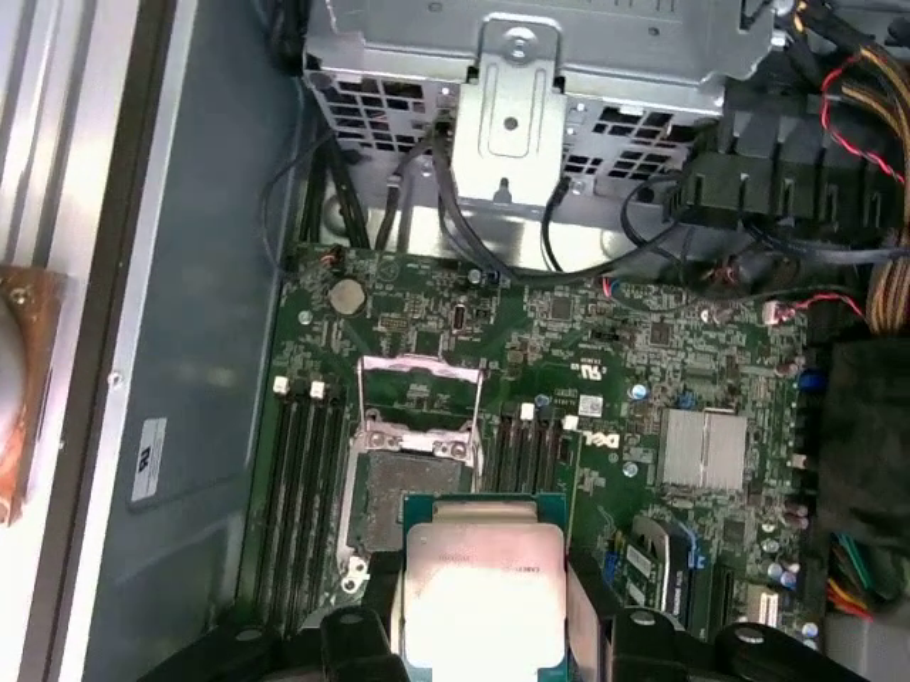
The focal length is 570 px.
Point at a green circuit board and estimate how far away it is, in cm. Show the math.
Location: (602, 368)
Opposite edges: (259, 436), (790, 450)
Size in the image = √((790 - 259)² + (450 - 436)²) = 531 px
Real size ≈ 30.2 cm
Depth = focal length × real size / size in the image = 570 × 30.2 / 531 = 32.4 cm
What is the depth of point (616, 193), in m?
0.351
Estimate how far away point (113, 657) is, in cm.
20.4
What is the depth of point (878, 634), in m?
0.273
